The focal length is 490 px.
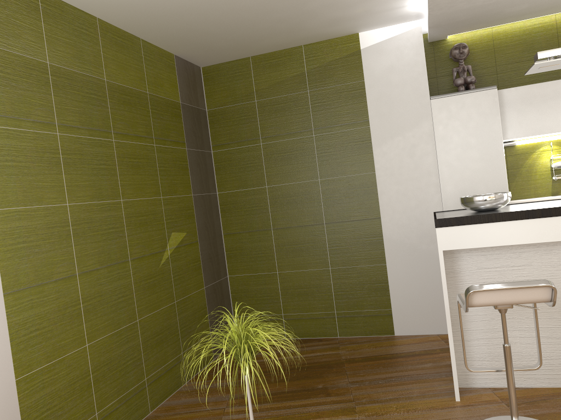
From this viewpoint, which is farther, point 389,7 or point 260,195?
point 260,195

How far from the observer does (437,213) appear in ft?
11.5

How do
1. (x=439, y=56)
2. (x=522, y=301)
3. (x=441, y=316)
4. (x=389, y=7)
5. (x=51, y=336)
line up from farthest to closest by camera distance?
(x=439, y=56)
(x=441, y=316)
(x=389, y=7)
(x=51, y=336)
(x=522, y=301)

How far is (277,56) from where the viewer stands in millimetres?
4568

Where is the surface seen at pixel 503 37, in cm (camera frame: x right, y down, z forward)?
(203, -157, 442)

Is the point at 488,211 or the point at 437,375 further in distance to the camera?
the point at 437,375

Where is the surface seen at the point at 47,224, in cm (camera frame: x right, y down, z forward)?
(-128, 8, 268)

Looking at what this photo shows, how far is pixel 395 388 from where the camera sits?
329 centimetres

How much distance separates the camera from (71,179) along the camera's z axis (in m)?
2.89

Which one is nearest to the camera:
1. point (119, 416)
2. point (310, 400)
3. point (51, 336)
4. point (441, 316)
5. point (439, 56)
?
point (51, 336)

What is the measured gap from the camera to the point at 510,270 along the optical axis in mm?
3046

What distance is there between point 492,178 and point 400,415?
220cm

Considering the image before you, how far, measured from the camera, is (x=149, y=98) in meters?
3.82

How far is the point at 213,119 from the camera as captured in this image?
480cm

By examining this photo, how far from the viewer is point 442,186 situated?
13.8ft

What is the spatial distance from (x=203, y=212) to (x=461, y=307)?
253cm

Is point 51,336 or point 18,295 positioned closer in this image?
point 18,295

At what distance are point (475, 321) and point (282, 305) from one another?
202 centimetres

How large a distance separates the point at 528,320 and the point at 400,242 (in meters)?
1.45

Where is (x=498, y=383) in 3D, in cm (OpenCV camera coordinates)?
(139, 111, 311)

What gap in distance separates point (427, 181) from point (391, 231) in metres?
0.54

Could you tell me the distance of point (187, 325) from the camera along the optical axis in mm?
3989

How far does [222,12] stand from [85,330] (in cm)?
234
